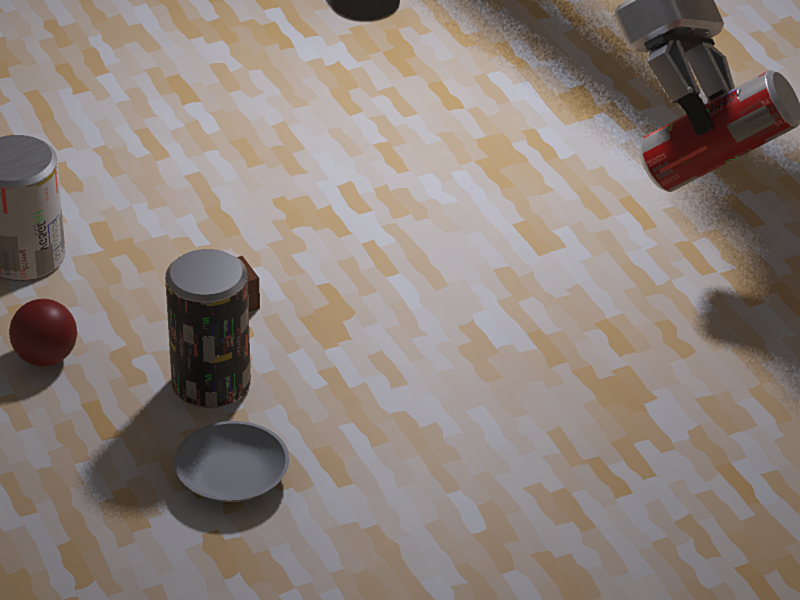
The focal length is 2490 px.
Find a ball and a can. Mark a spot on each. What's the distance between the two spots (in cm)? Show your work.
Ball: at (43, 332), depth ≈ 205.3 cm
Can: at (730, 136), depth ≈ 207.1 cm
Gap in the image plane ≈ 59.3 cm
Depth gap = 207.1 - 205.3 = 1.8 cm
Straight-line distance = sqrt(gap in the image plane^2 + depth gap^2) = sqrt(59.3^2 + 1.8^2) = 59.3 cm
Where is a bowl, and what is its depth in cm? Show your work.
Location: (231, 461)
Edge pixels: (174, 461), (288, 461)
Span in pixels = 288 - 174 = 114 px
Physical span ≈ 9.1 cm
Distance from the camera = focal length * physical span / span in pixels = 2490 * 9.1 / 114 = 198.8 cm
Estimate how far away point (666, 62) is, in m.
2.051
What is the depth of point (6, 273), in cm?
216.8
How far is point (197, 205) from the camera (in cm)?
226.3
